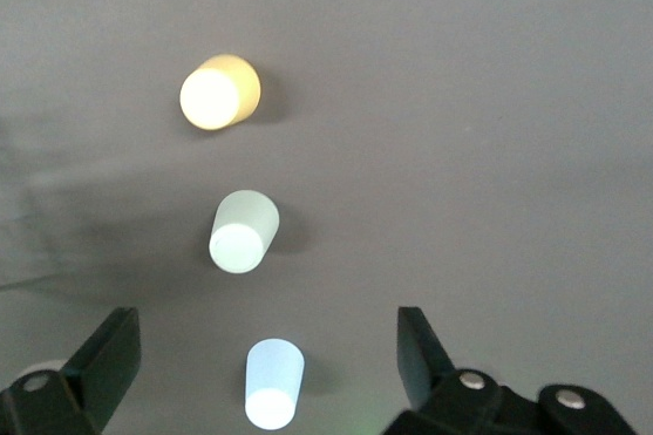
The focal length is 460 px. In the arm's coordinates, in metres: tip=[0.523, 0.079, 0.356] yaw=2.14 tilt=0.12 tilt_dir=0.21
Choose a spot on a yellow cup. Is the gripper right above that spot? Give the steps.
Yellow cup: at (219, 95)
Going straight down, the gripper lands at: (290, 143)
Offset right in the image ≈ -0.064 m
Offset up in the image ≈ 0.062 m
Image right, in the arm's axes = (cos(yaw), sin(yaw)) = (cos(2.14), sin(2.14)) = (-0.539, 0.842)
Image up, in the arm's axes = (-sin(yaw), cos(yaw)) = (-0.842, -0.539)
Move = offset right × image right + offset up × image up = -0.064 × (-0.539, 0.842) + 0.062 × (-0.842, -0.539) = (-0.018, -0.087) m
Goal = tip + move = (0.523, 0.079) + (-0.018, -0.087) = (0.505, -0.008) m
Distance to move = √((-0.018)² + (-0.087)²) = 0.089 m
Lined up (within 0.02 m)? 0.089 ≥ 0.02, so no
